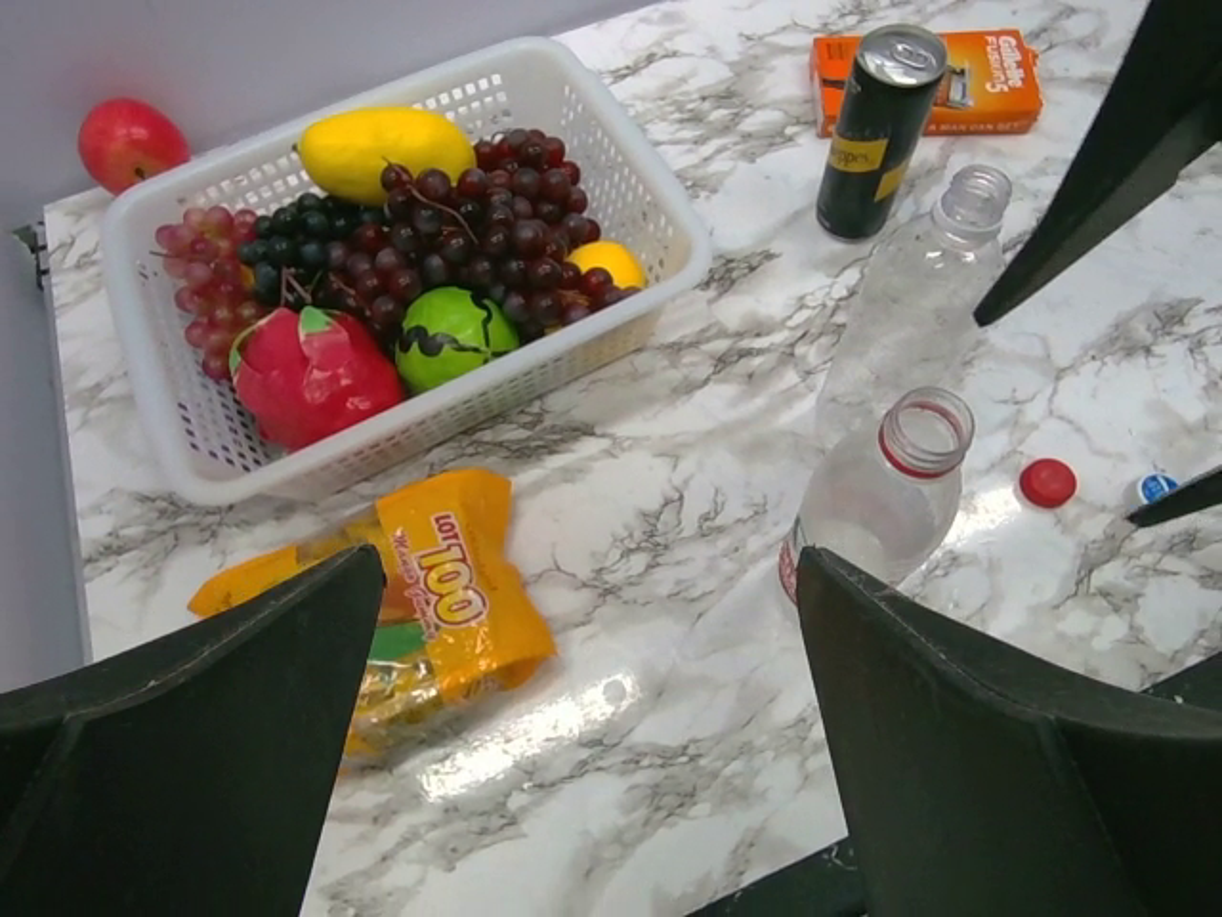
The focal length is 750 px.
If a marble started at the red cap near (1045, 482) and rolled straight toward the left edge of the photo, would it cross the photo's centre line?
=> Yes
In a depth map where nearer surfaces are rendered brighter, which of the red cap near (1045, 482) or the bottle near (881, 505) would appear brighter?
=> The bottle
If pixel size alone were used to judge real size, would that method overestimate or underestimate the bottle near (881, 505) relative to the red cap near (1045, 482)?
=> Overestimate
